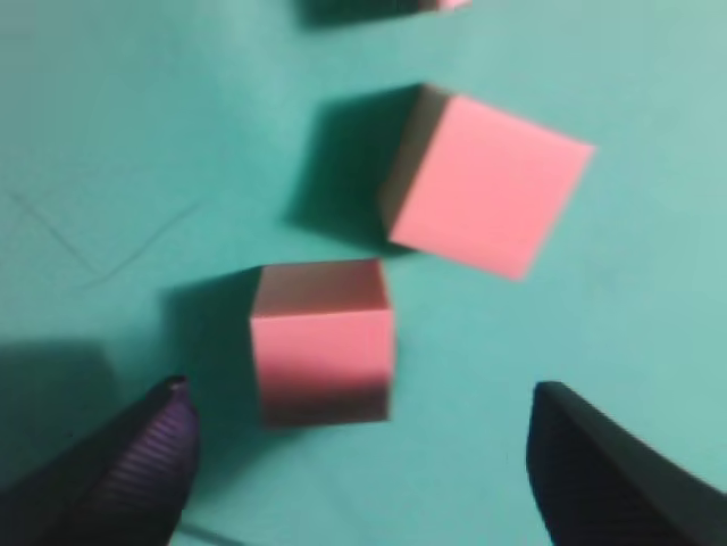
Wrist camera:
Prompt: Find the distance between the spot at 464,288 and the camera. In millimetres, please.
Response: 148

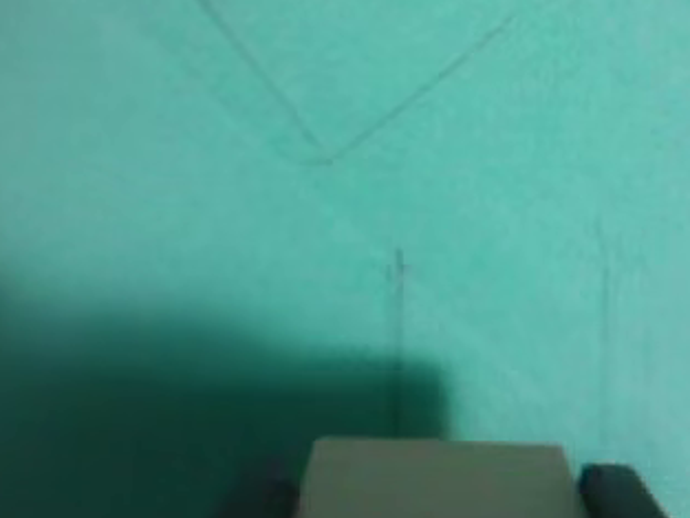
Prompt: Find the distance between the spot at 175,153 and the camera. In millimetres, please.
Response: 154

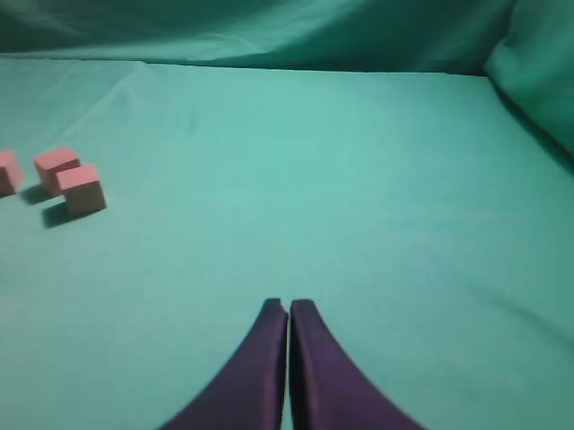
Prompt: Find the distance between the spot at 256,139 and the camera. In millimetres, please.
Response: 492

